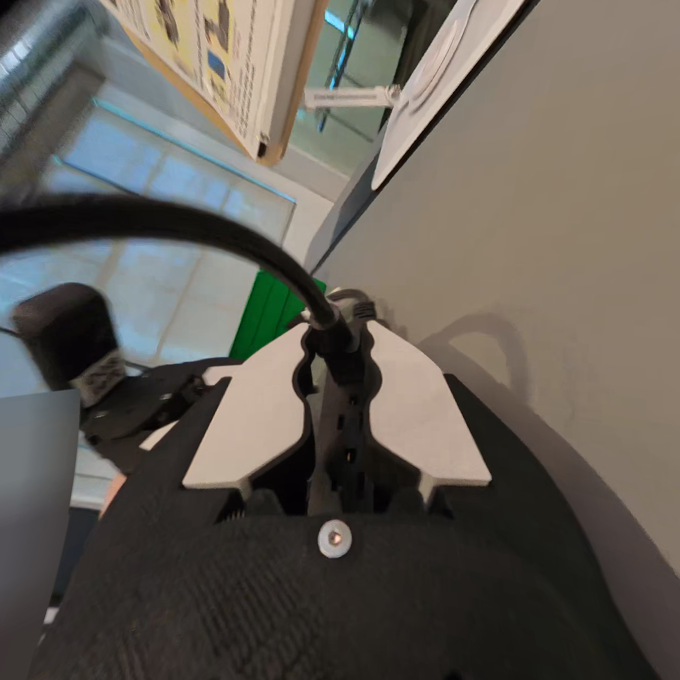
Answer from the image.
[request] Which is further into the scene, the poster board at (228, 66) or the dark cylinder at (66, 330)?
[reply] the poster board
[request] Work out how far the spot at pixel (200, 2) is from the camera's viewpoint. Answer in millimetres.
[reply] approximately 252 mm
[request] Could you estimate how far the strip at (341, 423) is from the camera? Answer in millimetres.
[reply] approximately 148 mm
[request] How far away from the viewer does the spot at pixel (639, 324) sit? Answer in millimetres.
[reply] approximately 78 mm
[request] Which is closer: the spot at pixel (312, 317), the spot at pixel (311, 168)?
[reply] the spot at pixel (312, 317)
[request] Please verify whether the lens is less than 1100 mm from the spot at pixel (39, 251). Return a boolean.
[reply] false
